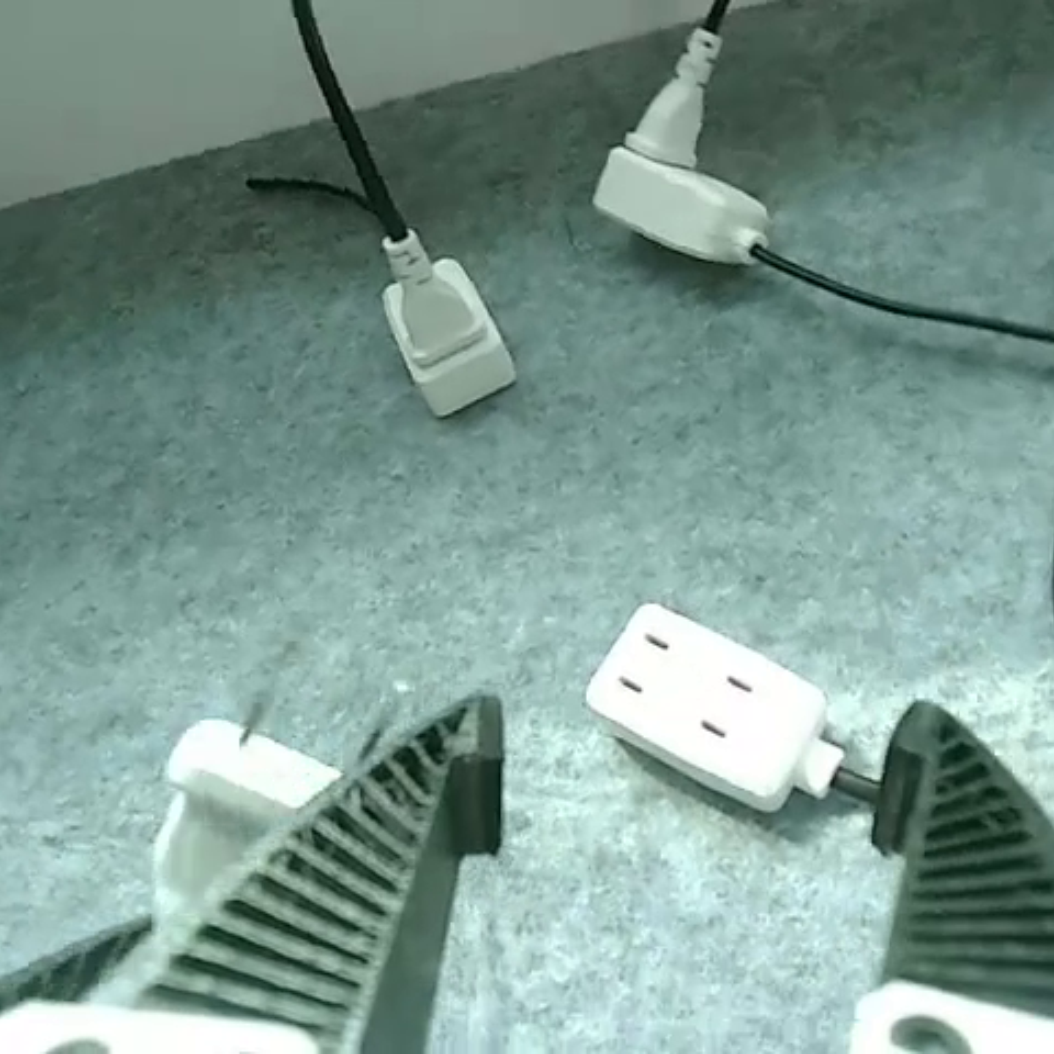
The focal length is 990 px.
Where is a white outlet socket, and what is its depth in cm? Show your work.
Pixel: (705, 705)
Edges: (609, 650), (832, 777)
Size in the image = sqrt((832 - 609)**2 + (777 - 650)**2) = 257 px
Real size ~ 5.6 cm
Depth = focal length * real size / size in the image = 990 * 5.6 / 257 = 21.6 cm
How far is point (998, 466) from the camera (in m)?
0.248
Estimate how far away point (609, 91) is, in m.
0.372
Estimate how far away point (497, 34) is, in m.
0.387
